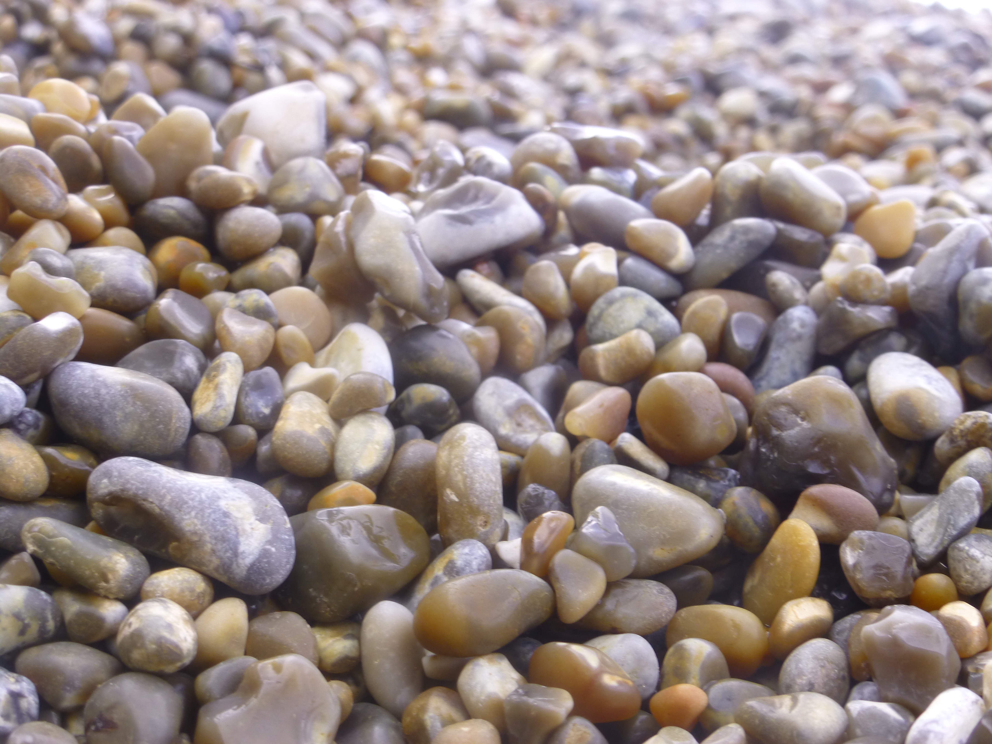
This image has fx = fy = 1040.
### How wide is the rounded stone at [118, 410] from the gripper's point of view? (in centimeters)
1.8 cm

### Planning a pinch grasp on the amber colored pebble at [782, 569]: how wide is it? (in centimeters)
1.3 cm

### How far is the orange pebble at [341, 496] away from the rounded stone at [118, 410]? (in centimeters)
4.9 cm

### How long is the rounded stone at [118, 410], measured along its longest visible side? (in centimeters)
3.0 cm

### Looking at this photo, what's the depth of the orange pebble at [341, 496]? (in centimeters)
22.0 cm

